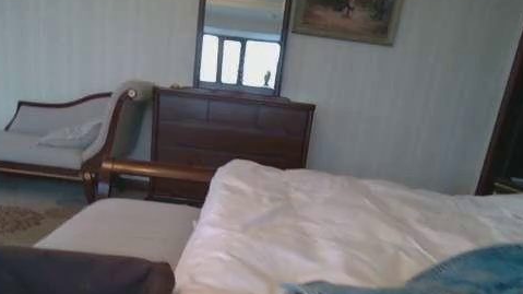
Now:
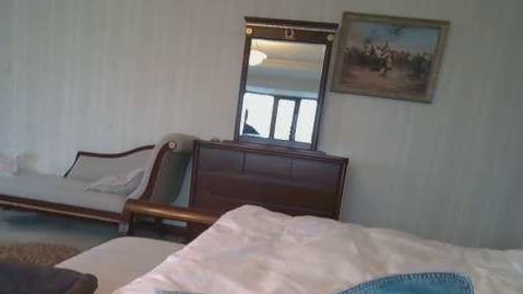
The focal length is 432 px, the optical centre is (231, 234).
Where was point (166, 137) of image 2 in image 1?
[124, 84]
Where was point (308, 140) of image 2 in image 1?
[270, 86]
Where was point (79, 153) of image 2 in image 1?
[20, 103]
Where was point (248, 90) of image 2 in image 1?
[206, 31]
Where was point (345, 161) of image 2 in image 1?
[312, 107]
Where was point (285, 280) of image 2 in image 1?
[340, 247]
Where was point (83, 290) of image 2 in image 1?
[166, 281]
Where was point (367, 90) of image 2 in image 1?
[330, 32]
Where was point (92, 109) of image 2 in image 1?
[31, 53]
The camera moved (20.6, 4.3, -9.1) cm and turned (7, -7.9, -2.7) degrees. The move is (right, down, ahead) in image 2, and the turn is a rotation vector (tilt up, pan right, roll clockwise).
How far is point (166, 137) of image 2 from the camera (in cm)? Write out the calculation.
Same point in image 1: (124, 84)
Lens distortion: small
Without the rotation = (124, 84) rotated by (-7, 7.9, 2.7) degrees = (194, 141)
Disparity in x = 194 - 166 = 28 px
Pixels from centre = 194 - 231 = -37 px
Depth = (focal length * move right - pixels from centre * move ahead) / disparity = (432 * 20.6 - (-37) * (-9.1)) / 28 = (8899.2 - 336.7) / 28 = 8562.5 / 28 = 305.8 cm
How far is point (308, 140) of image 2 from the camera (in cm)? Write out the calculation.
Same point in image 1: (270, 86)
Lens distortion: small
Without the rotation = (270, 86) rotated by (-7, 7.9, 2.7) degrees = (335, 144)
Disparity in x = 335 - 308 = 27 px
Pixels from centre = 335 - 231 = 104 px
Depth = (focal length * move right - pixels from centre * move ahead) / disparity = (432 * 20.6 - 104 * (-9.1)) / 27 = (8899.2 - (-946.4)) / 27 = 9845.6 / 27 = 364.7 cm
